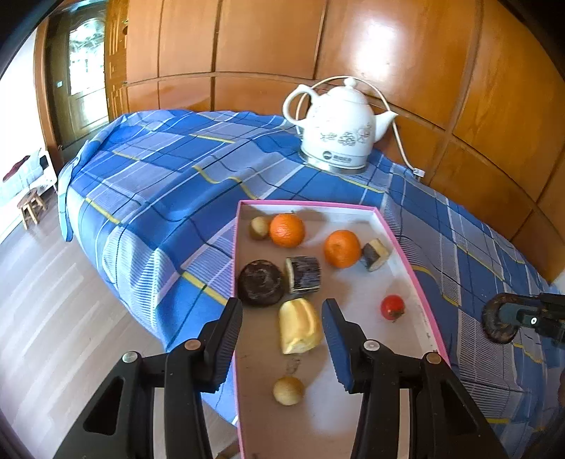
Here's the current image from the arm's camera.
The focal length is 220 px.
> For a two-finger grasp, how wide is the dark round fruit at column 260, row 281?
Close to 4.0 cm.
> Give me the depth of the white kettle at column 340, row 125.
Depth: 34.2 cm.
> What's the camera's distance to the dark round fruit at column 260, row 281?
It's roughly 18.8 cm from the lens.
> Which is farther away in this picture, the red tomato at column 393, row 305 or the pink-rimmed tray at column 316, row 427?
The red tomato, it's more distant.
